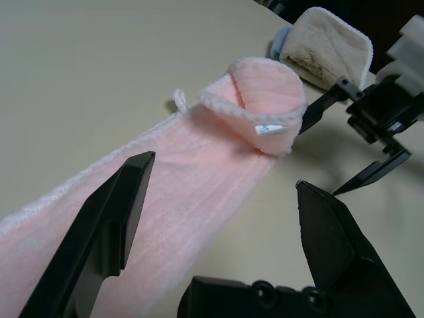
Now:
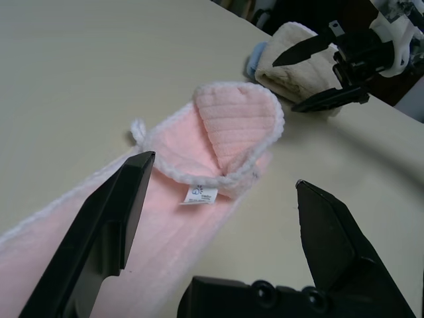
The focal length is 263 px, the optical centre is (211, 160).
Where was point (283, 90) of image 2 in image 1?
[305, 72]
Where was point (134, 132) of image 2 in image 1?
[176, 100]
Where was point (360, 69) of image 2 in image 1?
moved
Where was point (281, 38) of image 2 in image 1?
[306, 22]
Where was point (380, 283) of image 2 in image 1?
on the gripper
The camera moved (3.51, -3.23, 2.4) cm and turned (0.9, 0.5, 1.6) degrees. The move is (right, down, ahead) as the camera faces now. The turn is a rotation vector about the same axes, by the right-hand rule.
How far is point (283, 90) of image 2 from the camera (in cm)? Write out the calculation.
Same point in image 1: (305, 72)
Lens distortion: small
Corrected for the turn = (305, 72) rotated by (-0.9, -0.5, -1.6) degrees = (300, 74)
Disparity in x = 300 − 283 = 17 px
Pixels from centre = 300 − 211 = 89 px
Depth = (focal length × move right − pixels from centre × move ahead) ÷ disparity = (263 × 3.51 − 89 × 2.4) ÷ 17 = (923.13 − 213.6) ÷ 17 = 709.53 ÷ 17 = 41.7 cm
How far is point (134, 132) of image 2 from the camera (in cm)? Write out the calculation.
Same point in image 1: (176, 100)
Lens distortion: small
Corrected for the turn = (176, 100) rotated by (-0.9, -0.5, -1.6) degrees = (172, 105)
Disparity in x = 172 − 134 = 38 px
Pixels from centre = 172 − 211 = -39 px
Depth = (focal length × move right − pixels from centre × move ahead) ÷ disparity = (263 × 3.51 − (-39) × 2.4) ÷ 38 = (923.13 − (-93.6)) ÷ 38 = 1016.73 ÷ 38 = 26.8 cm
